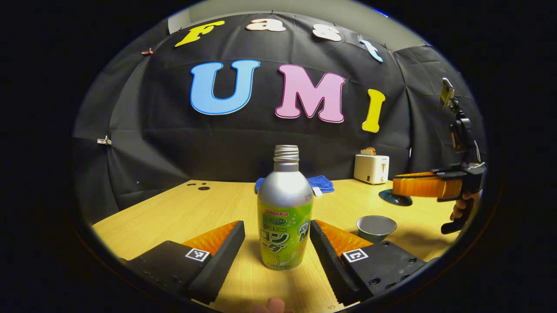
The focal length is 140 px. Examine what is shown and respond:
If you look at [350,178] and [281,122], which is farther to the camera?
[350,178]

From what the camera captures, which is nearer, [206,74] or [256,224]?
[256,224]

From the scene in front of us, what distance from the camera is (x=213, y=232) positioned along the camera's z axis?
10.6cm

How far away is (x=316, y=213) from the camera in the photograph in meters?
0.333

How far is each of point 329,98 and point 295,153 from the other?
637mm

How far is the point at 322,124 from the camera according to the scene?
0.660 meters

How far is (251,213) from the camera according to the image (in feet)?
1.069

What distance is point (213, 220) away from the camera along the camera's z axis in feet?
0.878

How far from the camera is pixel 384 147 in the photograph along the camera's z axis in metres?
0.797

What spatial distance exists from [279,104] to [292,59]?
302mm

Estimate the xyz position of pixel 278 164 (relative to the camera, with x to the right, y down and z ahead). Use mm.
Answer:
(-3, 6, 141)

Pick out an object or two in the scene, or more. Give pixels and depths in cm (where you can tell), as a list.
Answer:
- grey teacup [376,227]: 16.9 cm
- wooden table [182,213]: 26.7 cm
- dark lid [395,198]

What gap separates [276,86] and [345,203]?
1.972 ft

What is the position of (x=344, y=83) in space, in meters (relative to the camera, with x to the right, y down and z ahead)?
(0.354, -0.484, 0.628)

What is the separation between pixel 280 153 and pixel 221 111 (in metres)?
0.510

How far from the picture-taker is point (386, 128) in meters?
0.772

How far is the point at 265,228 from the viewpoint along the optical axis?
13.3cm

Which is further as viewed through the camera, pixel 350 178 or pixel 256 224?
pixel 350 178
